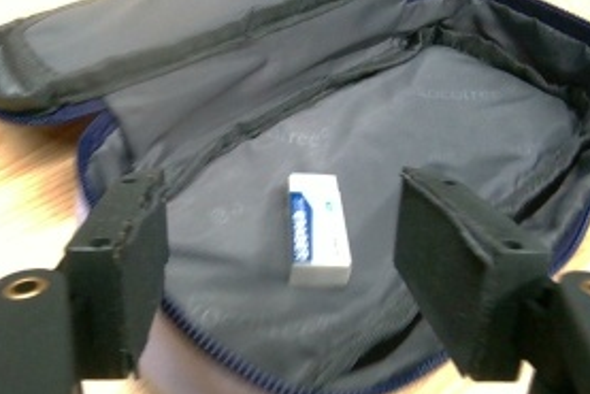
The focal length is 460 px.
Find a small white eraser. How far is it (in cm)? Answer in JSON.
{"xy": [322, 258], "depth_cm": 14.3}
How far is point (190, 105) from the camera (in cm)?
17.7
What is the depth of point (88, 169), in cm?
14.3
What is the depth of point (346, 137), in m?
0.196
